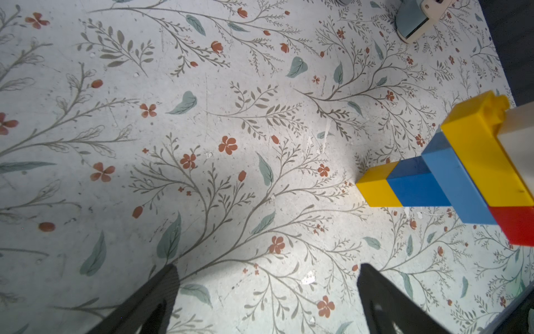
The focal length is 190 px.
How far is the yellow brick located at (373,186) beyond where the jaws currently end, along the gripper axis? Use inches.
The yellow brick located at (373,186) is 4.2 in ahead.

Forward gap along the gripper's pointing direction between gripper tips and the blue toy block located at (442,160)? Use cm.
6.2 cm.

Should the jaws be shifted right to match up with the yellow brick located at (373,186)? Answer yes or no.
yes

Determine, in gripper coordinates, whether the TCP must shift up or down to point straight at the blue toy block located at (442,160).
To aim directly at the blue toy block located at (442,160), the end effector must shift, in its own frame, up.

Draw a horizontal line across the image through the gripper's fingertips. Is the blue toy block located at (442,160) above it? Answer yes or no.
Yes.

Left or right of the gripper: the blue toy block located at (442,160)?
Hmm, right.

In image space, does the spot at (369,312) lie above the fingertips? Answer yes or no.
No.

